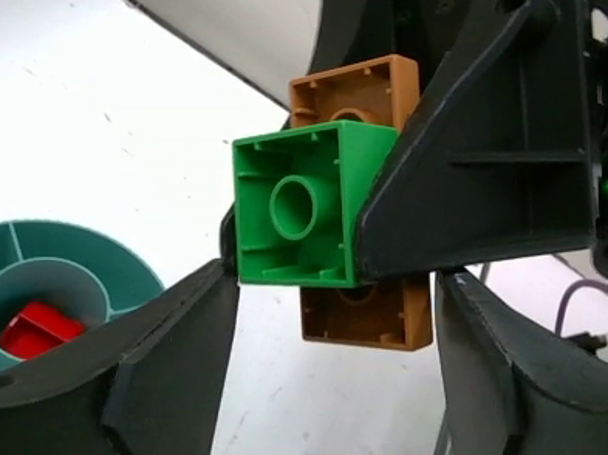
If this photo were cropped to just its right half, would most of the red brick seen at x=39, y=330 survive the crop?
no

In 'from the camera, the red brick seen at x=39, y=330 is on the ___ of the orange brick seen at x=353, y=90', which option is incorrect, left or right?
right

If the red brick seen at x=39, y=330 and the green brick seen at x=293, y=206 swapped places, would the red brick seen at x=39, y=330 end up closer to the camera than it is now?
yes

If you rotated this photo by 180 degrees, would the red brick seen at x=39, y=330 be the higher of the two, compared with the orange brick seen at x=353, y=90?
yes

